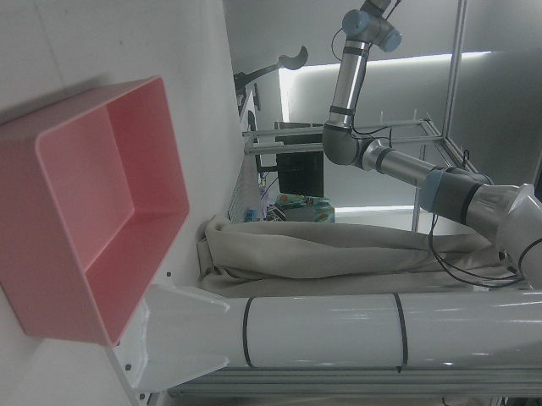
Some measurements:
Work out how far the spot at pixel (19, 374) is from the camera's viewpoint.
That's 0.417 m.
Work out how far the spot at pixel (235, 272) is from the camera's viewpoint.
That's 1.075 m.
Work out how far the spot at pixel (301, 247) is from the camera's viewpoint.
That's 1.061 m.
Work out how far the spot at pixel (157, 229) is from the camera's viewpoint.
That's 0.640 m.
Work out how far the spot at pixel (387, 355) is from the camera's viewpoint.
That's 0.638 m.
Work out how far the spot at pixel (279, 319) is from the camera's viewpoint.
That's 0.666 m.
